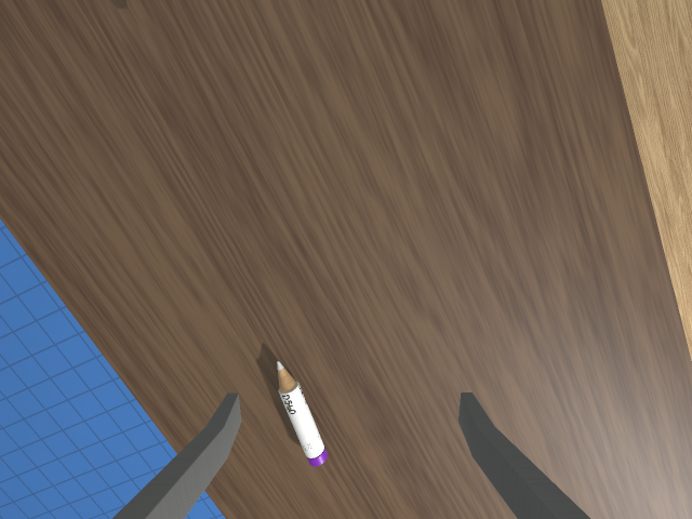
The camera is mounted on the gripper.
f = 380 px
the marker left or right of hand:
left
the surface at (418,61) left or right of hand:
right
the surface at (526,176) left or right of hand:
right
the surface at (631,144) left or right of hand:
right
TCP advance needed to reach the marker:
0.10 meters
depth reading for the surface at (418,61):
0.21 meters
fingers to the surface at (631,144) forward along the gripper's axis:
0.11 meters
